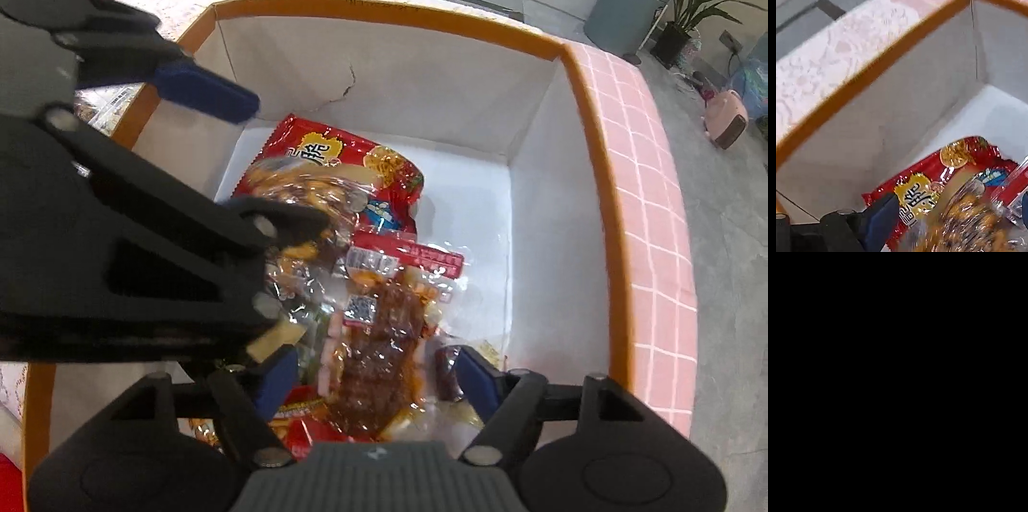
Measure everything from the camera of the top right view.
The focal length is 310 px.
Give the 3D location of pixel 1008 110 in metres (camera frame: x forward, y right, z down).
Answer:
(0.286, 0.102, -0.015)

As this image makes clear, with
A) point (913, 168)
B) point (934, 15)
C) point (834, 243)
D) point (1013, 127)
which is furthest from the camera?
point (1013, 127)

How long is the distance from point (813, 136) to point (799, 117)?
17.1 cm

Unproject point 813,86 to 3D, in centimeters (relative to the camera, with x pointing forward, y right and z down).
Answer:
(37.6, -11.1, -4.9)

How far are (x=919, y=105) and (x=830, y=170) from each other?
3.59 inches

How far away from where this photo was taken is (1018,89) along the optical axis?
282 millimetres

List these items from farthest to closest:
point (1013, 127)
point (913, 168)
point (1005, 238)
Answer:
point (1013, 127), point (913, 168), point (1005, 238)

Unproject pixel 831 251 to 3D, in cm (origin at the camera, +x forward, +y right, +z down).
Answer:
(7.9, -2.0, 3.4)

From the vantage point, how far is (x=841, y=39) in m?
0.417

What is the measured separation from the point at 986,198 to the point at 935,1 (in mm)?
311

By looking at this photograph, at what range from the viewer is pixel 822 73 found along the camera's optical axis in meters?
0.385

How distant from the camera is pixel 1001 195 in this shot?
214 mm

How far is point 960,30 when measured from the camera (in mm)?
244

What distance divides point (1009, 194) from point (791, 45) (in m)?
1.192

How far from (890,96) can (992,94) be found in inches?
4.83

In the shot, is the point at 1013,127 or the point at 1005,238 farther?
the point at 1013,127

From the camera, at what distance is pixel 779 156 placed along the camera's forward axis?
181 mm

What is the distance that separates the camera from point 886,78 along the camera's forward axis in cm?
21.6

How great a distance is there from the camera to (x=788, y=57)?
428 millimetres

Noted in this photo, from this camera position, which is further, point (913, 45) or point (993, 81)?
point (993, 81)

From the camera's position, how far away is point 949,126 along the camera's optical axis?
292 mm

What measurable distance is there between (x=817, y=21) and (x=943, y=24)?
115.1 centimetres

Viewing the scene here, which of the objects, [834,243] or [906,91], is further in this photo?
[906,91]
